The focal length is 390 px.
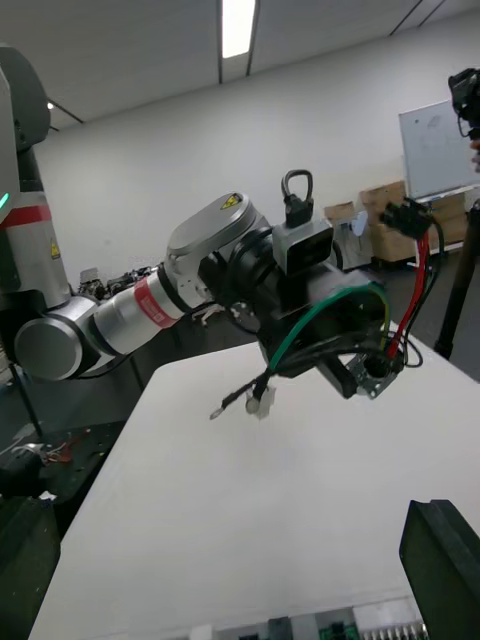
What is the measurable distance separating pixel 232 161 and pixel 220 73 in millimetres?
1036

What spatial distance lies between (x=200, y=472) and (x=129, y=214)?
5.24 m

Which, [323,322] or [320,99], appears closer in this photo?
[323,322]

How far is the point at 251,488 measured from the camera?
0.58m

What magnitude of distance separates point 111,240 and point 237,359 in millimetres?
4829

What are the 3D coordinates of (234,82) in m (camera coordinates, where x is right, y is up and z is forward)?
(0.000, 3.098, 5.059)

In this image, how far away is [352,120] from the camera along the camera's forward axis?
16.768 feet

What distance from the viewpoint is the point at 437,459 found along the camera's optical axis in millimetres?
544

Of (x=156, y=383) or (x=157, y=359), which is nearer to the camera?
(x=156, y=383)

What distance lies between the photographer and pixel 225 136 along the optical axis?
518.5cm

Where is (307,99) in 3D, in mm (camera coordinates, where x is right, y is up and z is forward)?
(947, 2878, 5061)

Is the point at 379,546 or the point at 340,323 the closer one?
the point at 340,323

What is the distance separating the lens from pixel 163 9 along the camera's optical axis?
343.1 centimetres

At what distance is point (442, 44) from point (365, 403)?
19.972ft

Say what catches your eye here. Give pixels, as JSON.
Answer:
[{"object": "small white connector", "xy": [259, 403]}]

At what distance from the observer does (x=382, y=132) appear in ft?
16.84

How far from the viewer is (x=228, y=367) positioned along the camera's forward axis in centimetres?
111.3

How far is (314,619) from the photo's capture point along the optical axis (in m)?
0.23
